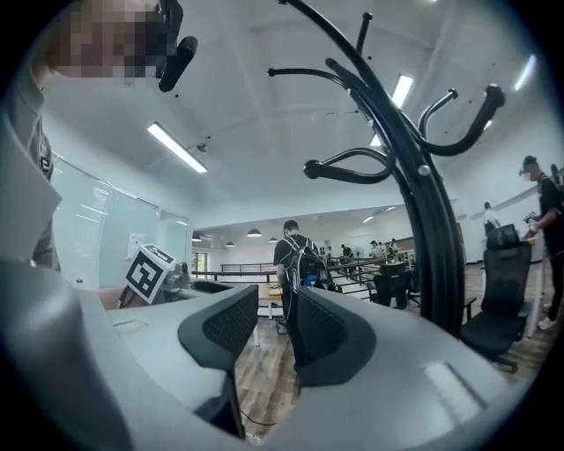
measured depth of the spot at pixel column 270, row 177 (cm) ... 319
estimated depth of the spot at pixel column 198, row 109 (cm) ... 166
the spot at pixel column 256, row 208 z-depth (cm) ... 301
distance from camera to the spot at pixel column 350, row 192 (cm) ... 273
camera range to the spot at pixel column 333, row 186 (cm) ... 284
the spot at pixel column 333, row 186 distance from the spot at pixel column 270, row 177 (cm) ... 150
